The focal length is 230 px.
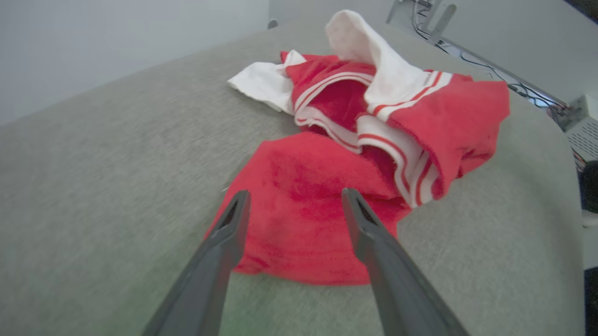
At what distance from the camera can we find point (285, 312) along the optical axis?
14.0 centimetres

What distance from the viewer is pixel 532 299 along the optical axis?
0.618ft

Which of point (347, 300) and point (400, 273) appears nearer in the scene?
point (400, 273)

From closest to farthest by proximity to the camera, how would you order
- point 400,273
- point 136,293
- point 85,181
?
point 400,273 → point 136,293 → point 85,181

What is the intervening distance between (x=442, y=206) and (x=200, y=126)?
0.248 metres

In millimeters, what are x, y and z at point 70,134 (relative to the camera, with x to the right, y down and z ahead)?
(-207, -26, 203)

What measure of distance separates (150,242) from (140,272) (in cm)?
1.9

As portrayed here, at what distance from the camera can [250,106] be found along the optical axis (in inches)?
10.09

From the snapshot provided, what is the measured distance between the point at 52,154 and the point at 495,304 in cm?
38.8

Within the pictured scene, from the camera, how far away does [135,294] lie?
0.439ft

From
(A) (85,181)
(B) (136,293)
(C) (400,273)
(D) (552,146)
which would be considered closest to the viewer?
(C) (400,273)

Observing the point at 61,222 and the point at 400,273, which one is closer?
the point at 400,273

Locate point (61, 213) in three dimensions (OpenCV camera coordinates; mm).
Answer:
(-168, 36, 158)

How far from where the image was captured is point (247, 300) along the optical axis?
141 mm

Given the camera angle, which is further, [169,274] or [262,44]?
[262,44]

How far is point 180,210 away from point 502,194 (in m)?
0.330

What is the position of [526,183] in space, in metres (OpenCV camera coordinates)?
(0.286, 0.025, 0.275)

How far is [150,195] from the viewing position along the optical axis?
0.175m

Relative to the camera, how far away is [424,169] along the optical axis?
15.8 cm

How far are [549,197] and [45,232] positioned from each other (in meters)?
0.502

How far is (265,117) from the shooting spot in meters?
0.248

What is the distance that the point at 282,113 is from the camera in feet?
0.835

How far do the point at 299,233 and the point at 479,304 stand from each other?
153 mm
